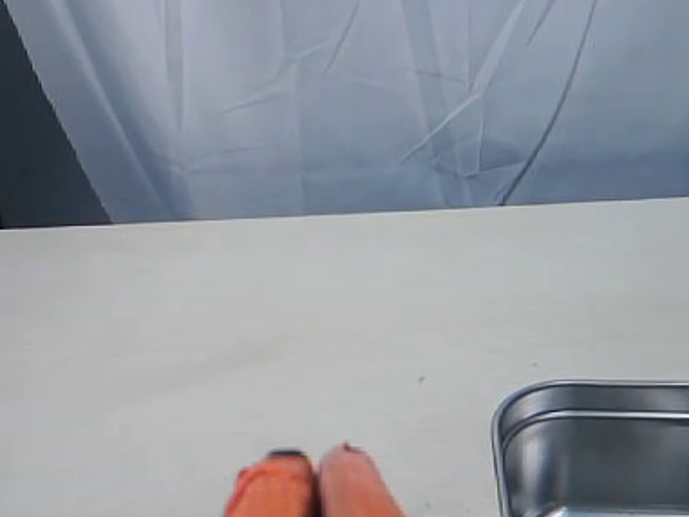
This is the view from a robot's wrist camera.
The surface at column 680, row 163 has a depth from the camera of 31 inches.
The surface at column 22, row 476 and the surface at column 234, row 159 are 16 inches apart.
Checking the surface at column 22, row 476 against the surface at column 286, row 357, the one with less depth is the surface at column 22, row 476.
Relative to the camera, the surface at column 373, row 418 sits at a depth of 18 inches.
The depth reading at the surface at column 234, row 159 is 30 inches.
